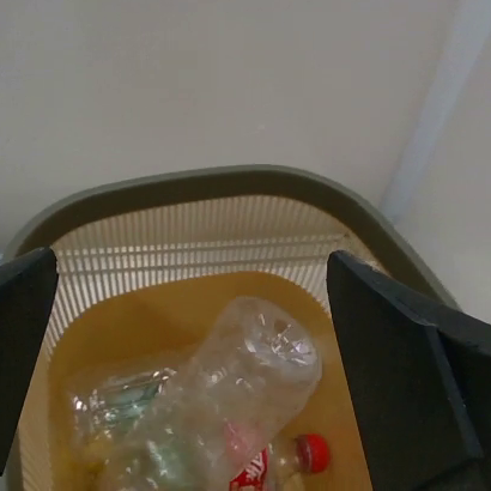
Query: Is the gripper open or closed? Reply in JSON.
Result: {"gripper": "open"}
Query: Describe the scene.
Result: A beige slatted basket with a darker rim stands near a pale wall and holds several clear plastic bottles. One large bottle lies across the middle, and a red cap and part of a red label show near the bottom. Two dark gripper fingers reach in from the left and right edges.
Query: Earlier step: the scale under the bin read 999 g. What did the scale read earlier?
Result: 999 g
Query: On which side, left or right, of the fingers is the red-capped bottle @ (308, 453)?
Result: Right
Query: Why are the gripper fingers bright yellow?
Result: They aren't yellow; the gripper fingers are black.
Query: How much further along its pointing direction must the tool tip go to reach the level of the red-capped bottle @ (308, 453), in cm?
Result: 1.0 cm
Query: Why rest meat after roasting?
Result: Resting lets the juices settle back through the meat, so less runs out when it's cut.
